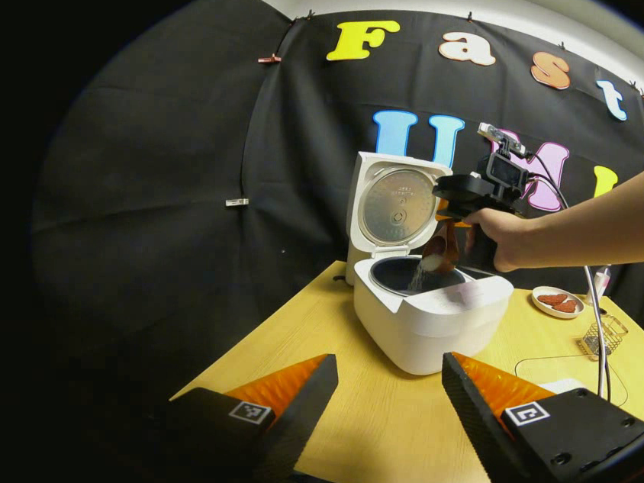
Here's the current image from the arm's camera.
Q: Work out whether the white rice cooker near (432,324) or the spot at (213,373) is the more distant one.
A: That's the spot at (213,373).
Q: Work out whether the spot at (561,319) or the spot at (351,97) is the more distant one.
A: That's the spot at (351,97).
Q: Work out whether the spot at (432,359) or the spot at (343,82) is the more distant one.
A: That's the spot at (343,82).
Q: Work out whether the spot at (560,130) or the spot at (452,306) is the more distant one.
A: That's the spot at (560,130).
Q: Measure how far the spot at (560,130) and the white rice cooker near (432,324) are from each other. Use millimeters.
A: roughly 971 millimeters
